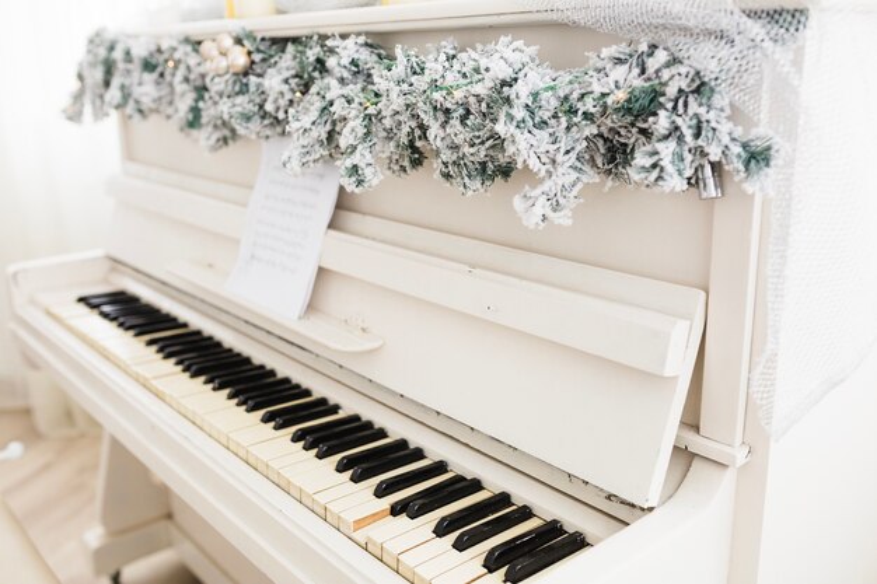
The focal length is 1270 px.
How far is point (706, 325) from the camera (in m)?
1.332
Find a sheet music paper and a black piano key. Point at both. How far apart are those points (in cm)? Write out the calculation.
Sheet music paper: pixel (283, 234), depth: about 183.3 cm
Black piano key: pixel (471, 514), depth: about 142.0 cm
Gap in the image plane: about 42.1 cm
Depth gap = 183.3 - 142.0 = 41.3 cm
Straight-line distance = sqrt(gap in the image plane^2 + depth gap^2) = sqrt(42.1^2 + 41.3^2) = 59.0 cm
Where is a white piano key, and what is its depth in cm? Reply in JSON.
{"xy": [418, 521], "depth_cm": 142.4}
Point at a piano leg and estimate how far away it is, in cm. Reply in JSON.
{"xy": [126, 511], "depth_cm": 238.8}
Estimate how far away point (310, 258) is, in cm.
178.4
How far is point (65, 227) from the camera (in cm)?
315.5
